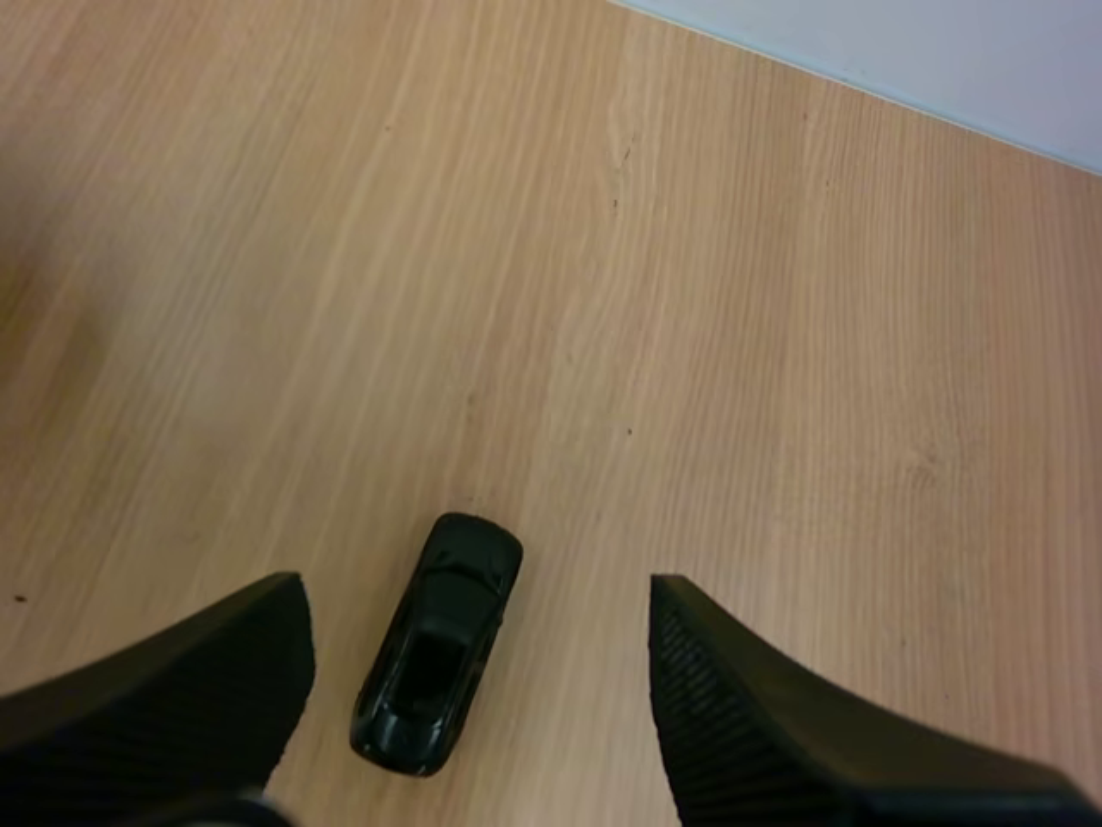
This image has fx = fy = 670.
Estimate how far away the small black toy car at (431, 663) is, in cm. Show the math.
Physical span ≈ 6.6 cm
Opposite edges: (386, 767), (493, 524)
Span in the image = √((493 − 386)² + (767 − 524)²) = 266 px
Distance = focal length × physical span / span in the image = 670 × 6.6 / 266 = 16.6 cm
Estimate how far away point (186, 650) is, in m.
0.08
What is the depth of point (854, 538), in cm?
22.7
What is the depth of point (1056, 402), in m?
0.26
